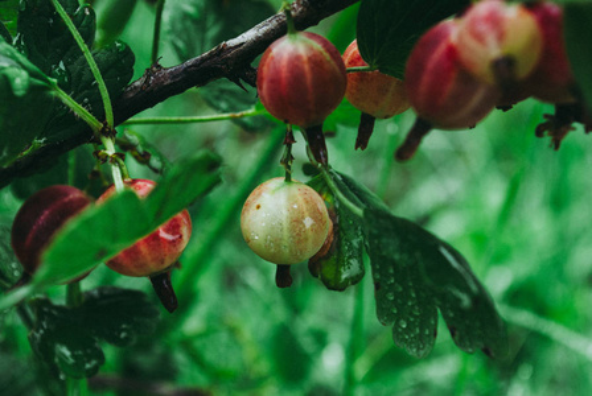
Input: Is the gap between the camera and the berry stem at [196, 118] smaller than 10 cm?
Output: nope
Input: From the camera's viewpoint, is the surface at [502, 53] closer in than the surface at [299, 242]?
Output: yep
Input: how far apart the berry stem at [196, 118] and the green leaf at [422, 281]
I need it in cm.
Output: 5.8
